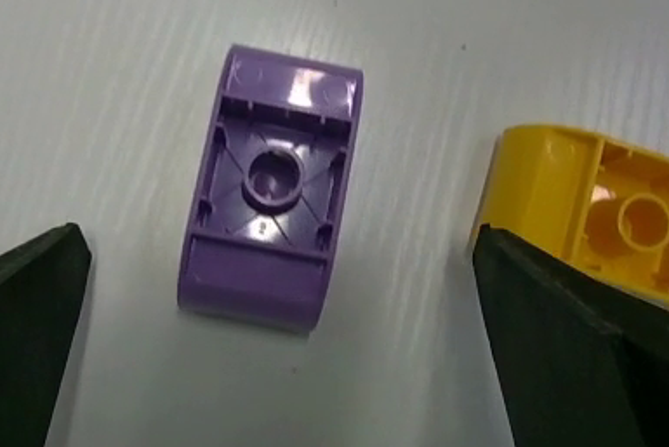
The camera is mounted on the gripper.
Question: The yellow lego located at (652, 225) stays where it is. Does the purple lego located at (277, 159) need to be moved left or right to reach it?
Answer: right

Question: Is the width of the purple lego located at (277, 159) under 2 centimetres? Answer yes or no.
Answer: No.

